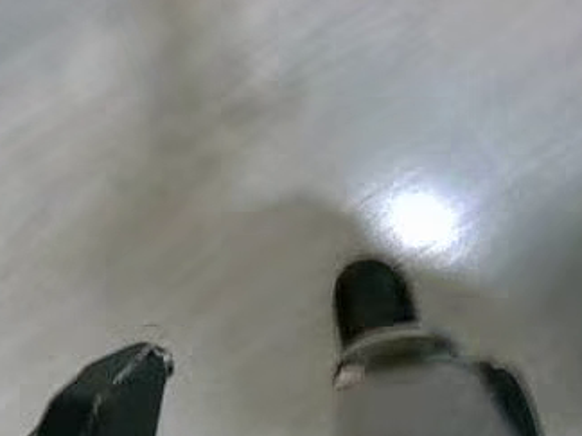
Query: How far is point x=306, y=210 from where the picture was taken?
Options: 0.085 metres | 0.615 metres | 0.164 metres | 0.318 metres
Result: 0.615 metres
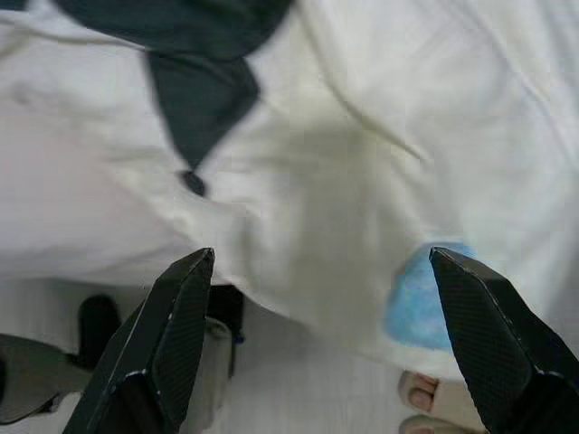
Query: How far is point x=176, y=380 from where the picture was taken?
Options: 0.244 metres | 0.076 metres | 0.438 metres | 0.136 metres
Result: 0.076 metres
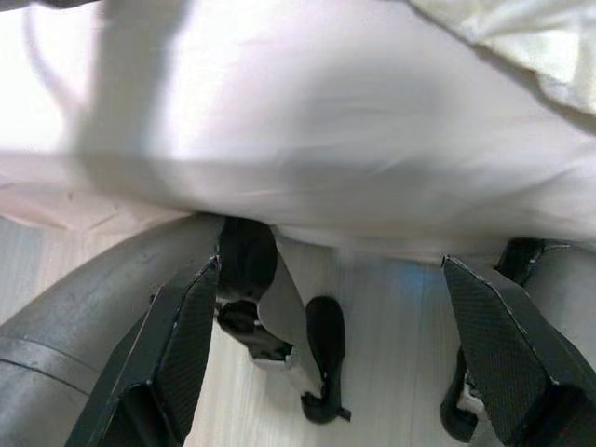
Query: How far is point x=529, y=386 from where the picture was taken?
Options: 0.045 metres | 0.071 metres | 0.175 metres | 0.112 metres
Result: 0.071 metres
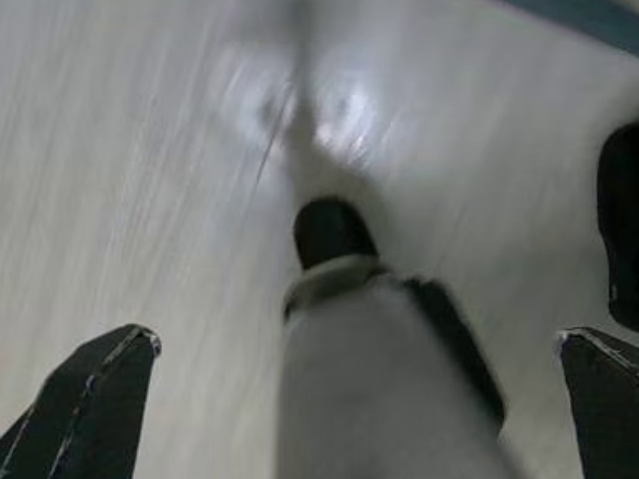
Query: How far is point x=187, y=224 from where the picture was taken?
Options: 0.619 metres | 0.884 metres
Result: 0.619 metres
